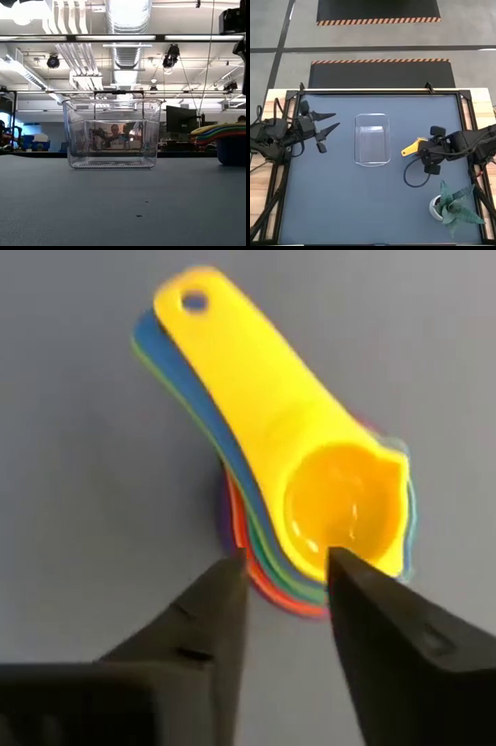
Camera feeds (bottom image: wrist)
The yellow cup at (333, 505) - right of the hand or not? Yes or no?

Yes

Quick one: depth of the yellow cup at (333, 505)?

Approx. 17.3 cm

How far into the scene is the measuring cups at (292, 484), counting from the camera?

Approx. 16.5 cm

